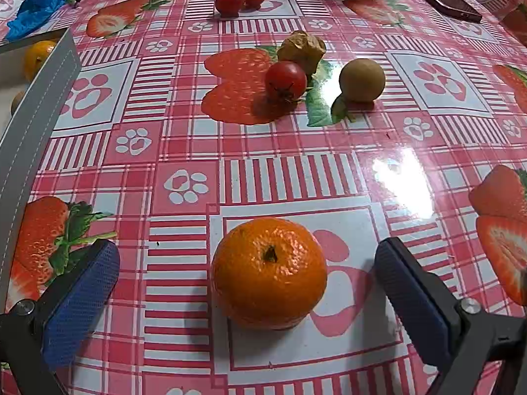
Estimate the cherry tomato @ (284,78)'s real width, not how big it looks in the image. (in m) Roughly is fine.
0.02 metres
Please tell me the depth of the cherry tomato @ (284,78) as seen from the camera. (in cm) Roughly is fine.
15 centimetres
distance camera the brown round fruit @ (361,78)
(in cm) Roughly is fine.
15 centimetres
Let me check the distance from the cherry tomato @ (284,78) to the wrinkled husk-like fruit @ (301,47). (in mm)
28 millimetres
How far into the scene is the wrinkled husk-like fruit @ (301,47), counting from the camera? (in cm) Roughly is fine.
16 centimetres
